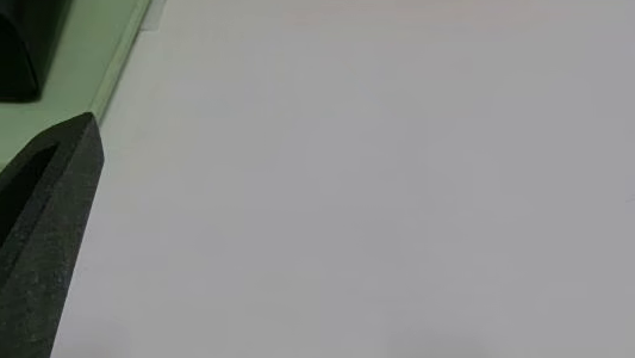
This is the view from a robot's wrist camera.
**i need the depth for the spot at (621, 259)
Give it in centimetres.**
24.7 centimetres, roughly.

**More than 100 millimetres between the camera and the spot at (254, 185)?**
yes

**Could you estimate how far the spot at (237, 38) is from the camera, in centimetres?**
The depth is 33.4 centimetres.

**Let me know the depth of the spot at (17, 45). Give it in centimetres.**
Roughly 28.2 centimetres.

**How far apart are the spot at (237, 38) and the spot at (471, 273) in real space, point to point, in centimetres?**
roughly 15.3 centimetres

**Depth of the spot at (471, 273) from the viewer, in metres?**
It's roughly 0.240 metres from the lens.

